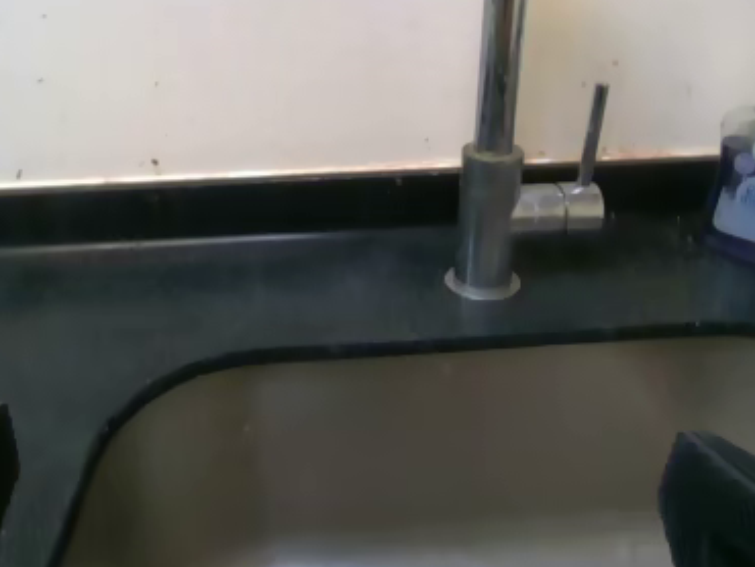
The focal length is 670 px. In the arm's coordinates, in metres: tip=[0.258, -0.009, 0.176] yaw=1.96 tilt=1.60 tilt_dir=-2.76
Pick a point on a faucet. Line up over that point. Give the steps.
Faucet: at (507, 209)
Going straight down, the gripper lands: below the picture
Error right in the picture ≈ 0.098 m
Error up in the picture ≈ 0.331 m
Picture right, in the arm's axes = (cos(yaw), sin(yaw)) = (cos(1.96), sin(1.96)) = (-0.379, 0.925)
Picture up, in the arm's axes = (-sin(yaw), cos(yaw)) = (-0.925, -0.379)
Move = error right × picture right + error up × picture up = 0.098 × (-0.379, 0.925) + 0.331 × (-0.925, -0.379) = (-0.343, -0.035) m
Target = tip + move = (0.258, -0.009) + (-0.343, -0.035) = (-0.085, -0.044) m
Length of the move = √((-0.343)² + (-0.035)²) = 0.345 m
Lined up to begin with (within 0.02 m)? 0.345 ≥ 0.02, so no
